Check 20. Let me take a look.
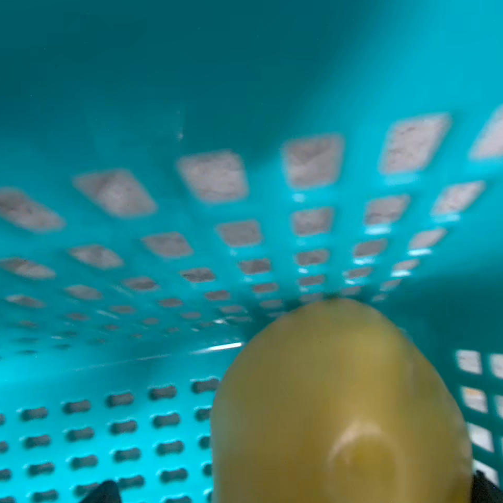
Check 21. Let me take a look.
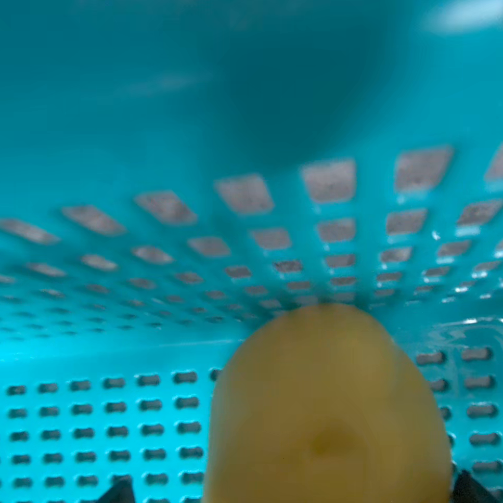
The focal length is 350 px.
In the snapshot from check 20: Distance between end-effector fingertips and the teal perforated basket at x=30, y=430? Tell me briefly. Around 3.8 in, I'd say.
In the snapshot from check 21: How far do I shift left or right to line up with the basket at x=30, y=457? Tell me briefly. Roughly 4.4 in left for the basket at x=30, y=457.
